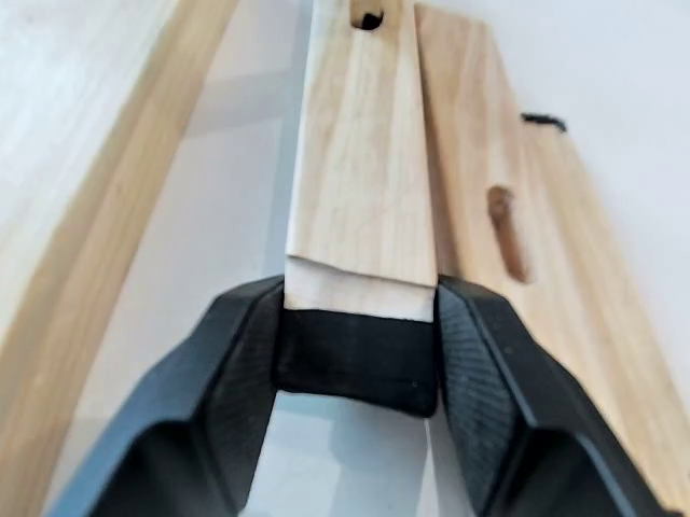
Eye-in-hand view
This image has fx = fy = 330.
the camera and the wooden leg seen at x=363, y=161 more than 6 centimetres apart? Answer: yes
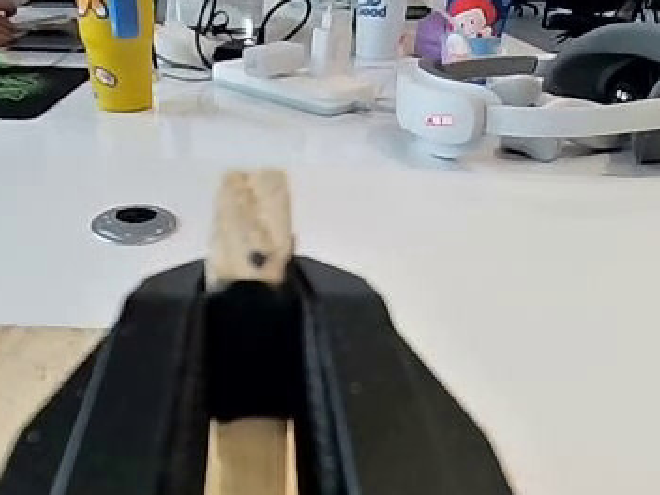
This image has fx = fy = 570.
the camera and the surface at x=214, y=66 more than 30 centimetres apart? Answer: yes
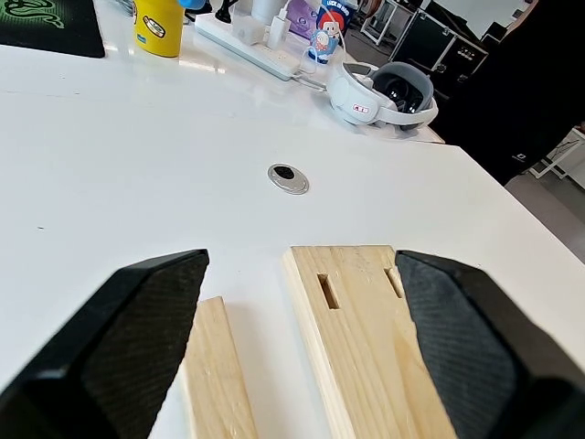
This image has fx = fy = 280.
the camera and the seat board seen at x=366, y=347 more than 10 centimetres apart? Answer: yes
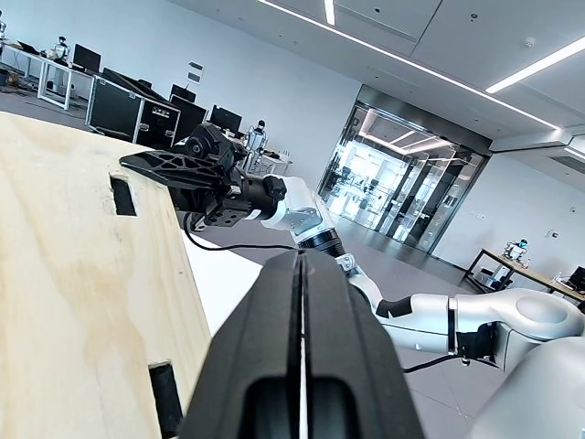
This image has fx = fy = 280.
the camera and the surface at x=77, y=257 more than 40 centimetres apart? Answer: no
